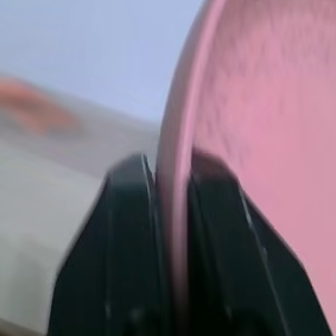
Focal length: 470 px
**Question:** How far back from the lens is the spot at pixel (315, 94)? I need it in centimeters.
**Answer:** About 15 cm.

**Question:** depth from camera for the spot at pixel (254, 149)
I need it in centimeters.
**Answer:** About 13 cm.

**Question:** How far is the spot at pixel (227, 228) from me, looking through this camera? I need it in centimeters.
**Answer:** Roughly 7 cm.

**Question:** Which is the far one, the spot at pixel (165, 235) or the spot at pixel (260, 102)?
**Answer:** My answer is the spot at pixel (260, 102).

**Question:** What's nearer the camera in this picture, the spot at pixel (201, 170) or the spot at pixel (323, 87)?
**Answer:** It looks like the spot at pixel (201, 170) is nearer.

